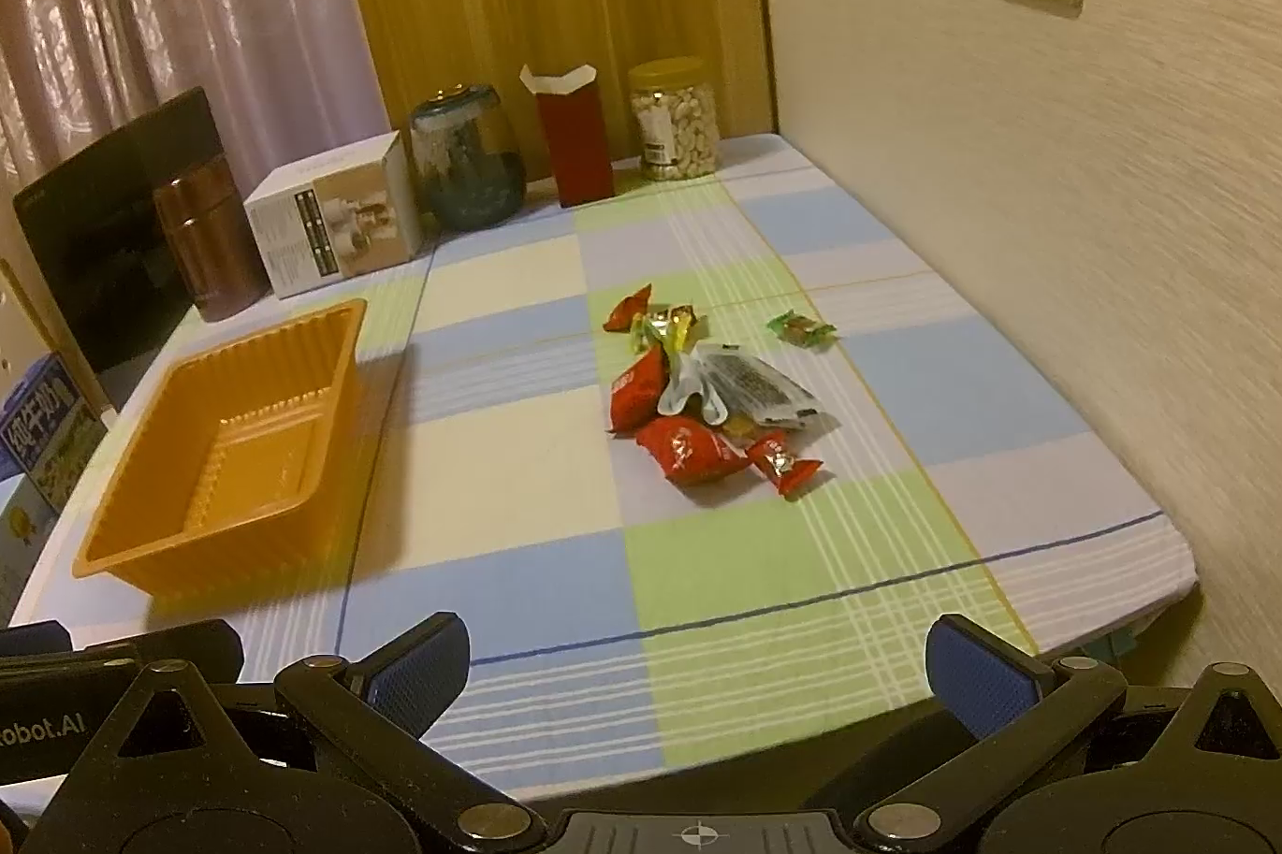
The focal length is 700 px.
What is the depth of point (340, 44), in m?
1.322
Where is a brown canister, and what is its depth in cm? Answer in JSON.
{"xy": [203, 216], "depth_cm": 65.9}
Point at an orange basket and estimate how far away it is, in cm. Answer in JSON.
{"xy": [224, 485], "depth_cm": 47.9}
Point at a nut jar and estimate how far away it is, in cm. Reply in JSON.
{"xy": [671, 89], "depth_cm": 73.3}
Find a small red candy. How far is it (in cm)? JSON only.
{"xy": [687, 448], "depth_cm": 39.6}
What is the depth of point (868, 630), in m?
0.321
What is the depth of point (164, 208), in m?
0.631
